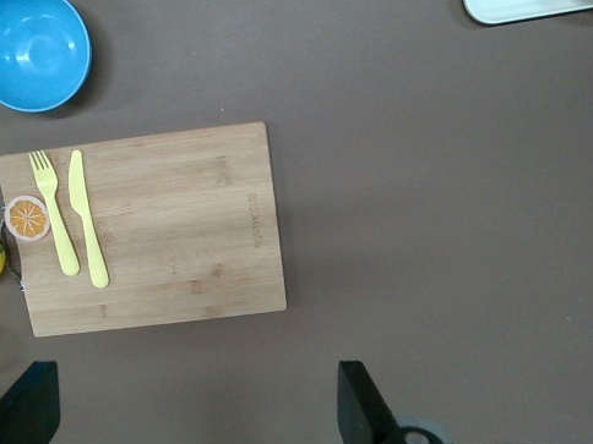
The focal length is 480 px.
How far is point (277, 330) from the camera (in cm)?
61.6
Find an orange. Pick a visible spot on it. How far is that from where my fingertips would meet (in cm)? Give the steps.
Where the fingertips would meet: pixel (199, 371), depth ≈ 16.4 cm
Orange: pixel (27, 224), depth ≈ 58.1 cm
Ahead = object depth - fingertip depth = 58.1 - 16.4 = 41.7 cm
Right of the fingertips ≈ -23.7 cm
Down from the fingertips ≈ -2.3 cm
Distance = √(ahead² + right² + down²) = √(41.7² + (-23.7)² + (-2.3)²) = 48.0 cm
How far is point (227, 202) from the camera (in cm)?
57.6
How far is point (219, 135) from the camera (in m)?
0.56
